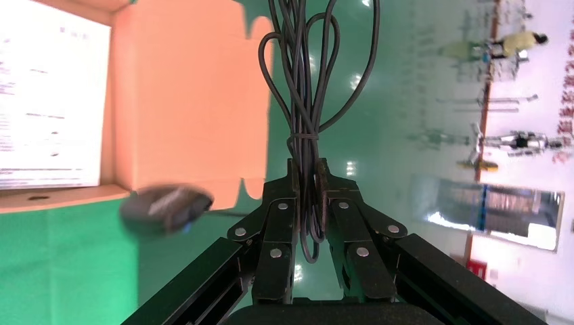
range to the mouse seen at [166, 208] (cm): 44
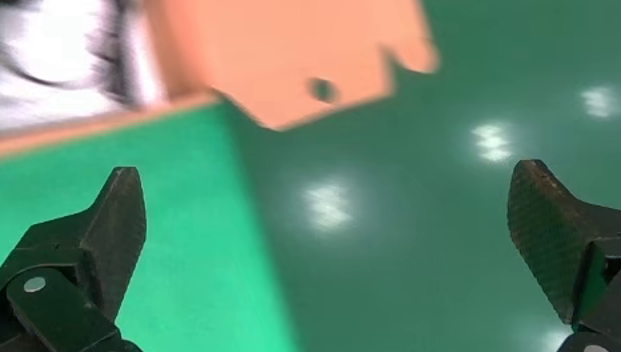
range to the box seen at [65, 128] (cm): 43
